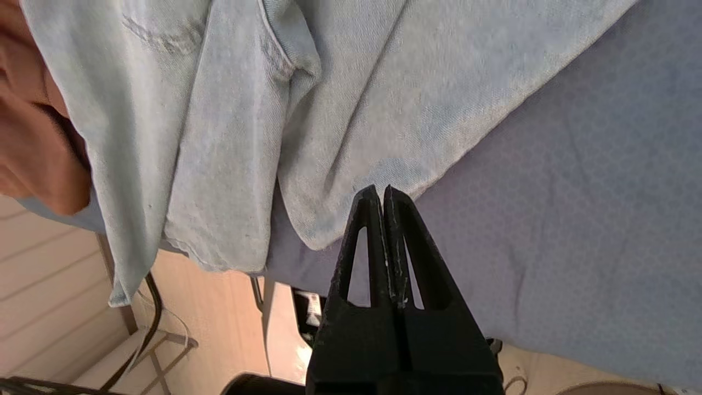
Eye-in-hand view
Relative to the camera, the spot at (x=318, y=188) sits at a depth of 28 cm.
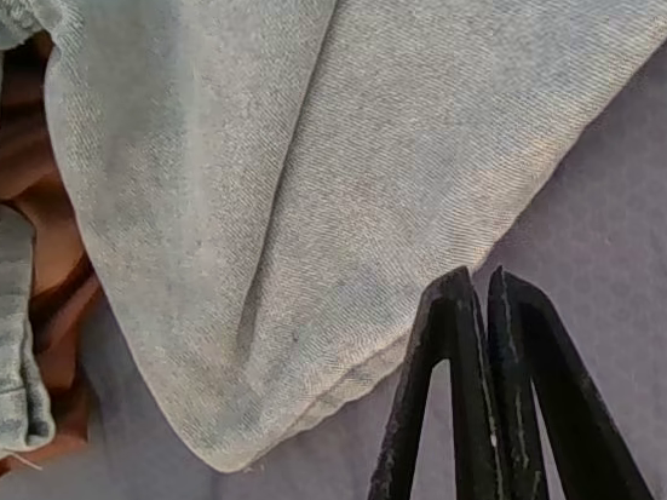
Relative to the camera, the spot at (x=408, y=237) sits at a depth of 26 cm.
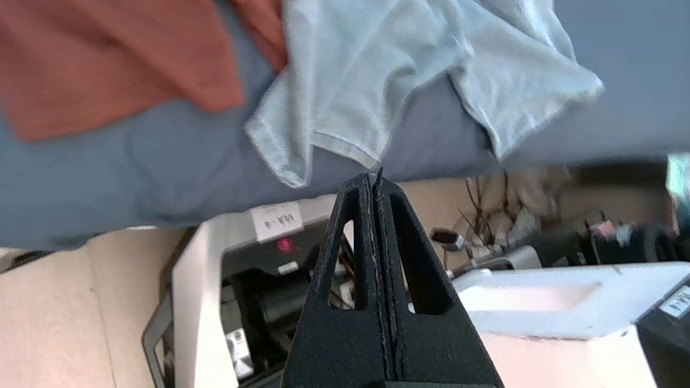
Relative to the camera, the spot at (x=74, y=129) sits at a depth of 36 cm.
